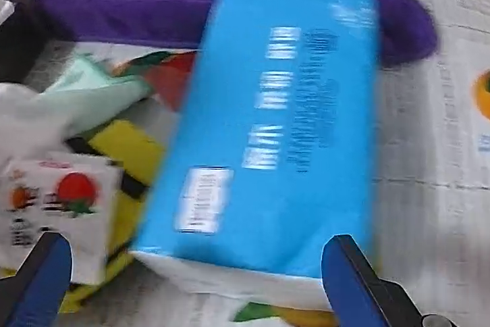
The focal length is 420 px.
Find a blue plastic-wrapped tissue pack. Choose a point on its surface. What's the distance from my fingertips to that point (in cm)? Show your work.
Where the fingertips would meet: at (200, 245), depth ≈ 12.9 cm
Blue plastic-wrapped tissue pack: at (270, 125), depth ≈ 16.6 cm
Ahead = object depth - fingertip depth = 16.6 - 12.9 = 3.7 cm
Right of the fingertips ≈ 2.8 cm
Down from the fingertips ≈ -3.9 cm
Total distance = √(ahead² + right² + down²) = √(3.7² + 2.8² + (-3.9)²) = 6.1 cm
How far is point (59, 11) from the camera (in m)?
0.310
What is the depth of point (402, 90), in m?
0.227
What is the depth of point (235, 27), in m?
0.207
